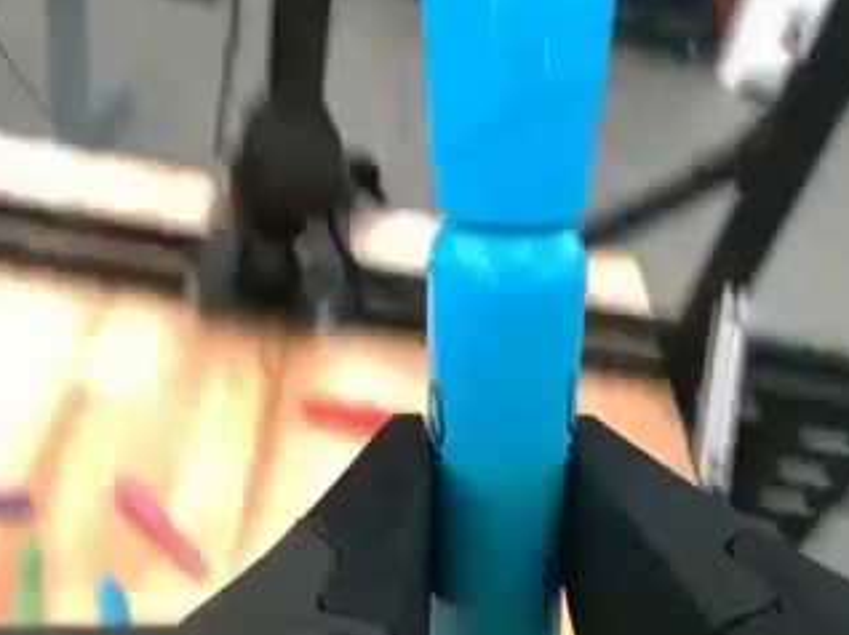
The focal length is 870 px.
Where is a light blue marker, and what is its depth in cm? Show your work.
Location: (505, 281)
Edges: (428, 346), (583, 346)
Size in pixels = 583 - 428 = 155 px
Real size: about 1.6 cm
Distance from the camera = focal length * real size / size in pixels = 870 * 1.6 / 155 = 9.0 cm
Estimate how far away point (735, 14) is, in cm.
361.7
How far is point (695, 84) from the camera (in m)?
3.754
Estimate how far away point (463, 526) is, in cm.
9.2
